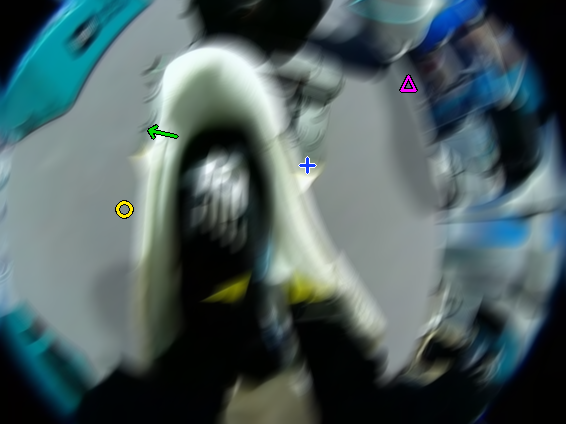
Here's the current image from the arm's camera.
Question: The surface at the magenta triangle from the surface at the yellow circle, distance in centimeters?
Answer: 50.5 centimeters

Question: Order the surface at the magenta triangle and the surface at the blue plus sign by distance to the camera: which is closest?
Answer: The surface at the blue plus sign

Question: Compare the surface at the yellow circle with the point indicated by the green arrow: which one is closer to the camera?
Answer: The point indicated by the green arrow

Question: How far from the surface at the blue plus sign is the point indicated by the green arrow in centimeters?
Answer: 10.3 centimeters

